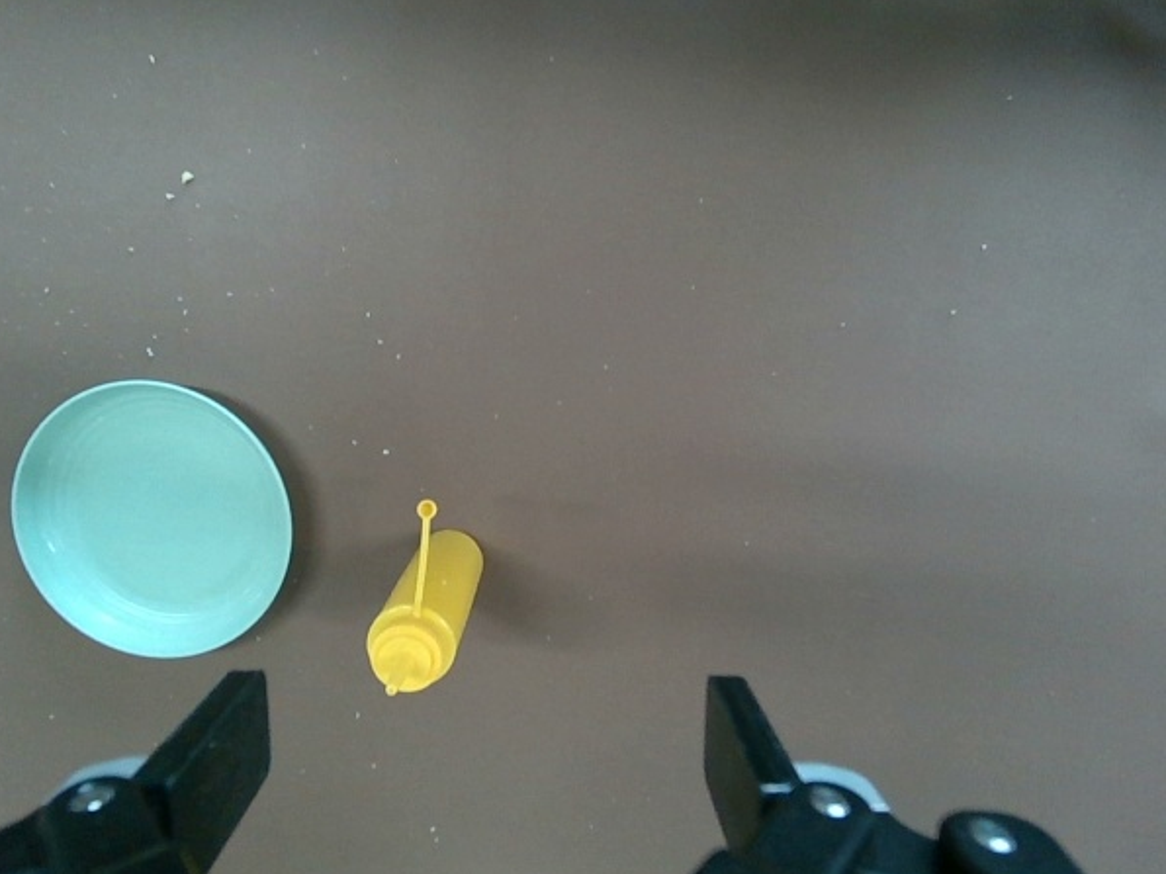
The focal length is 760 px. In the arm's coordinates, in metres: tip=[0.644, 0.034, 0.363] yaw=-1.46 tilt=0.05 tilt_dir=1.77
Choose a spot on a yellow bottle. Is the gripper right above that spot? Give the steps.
Yellow bottle: pixel (419, 624)
Spot straight below the gripper: (551, 441)
Gap right in the picture ~ -0.065 m
Gap up in the picture ~ -0.076 m
Picture right, in the arm's axes = (cos(yaw), sin(yaw)) = (cos(-1.46), sin(-1.46)) = (0.111, -0.994)
Picture up, in the arm's axes = (-sin(yaw), cos(yaw)) = (0.994, 0.111)
Move = gap right * picture right + gap up * picture up = -0.065 * (0.111, -0.994) + (-0.076) * (0.994, 0.111) = (-0.083, 0.056) m
Target = tip + move = (0.644, 0.034) + (-0.083, 0.056) = (0.561, 0.090) m
Distance to move = sqrt((-0.083)**2 + 0.056**2) = 0.100 m
Lined up (within 0.02 m)? 0.100 >= 0.02, so no
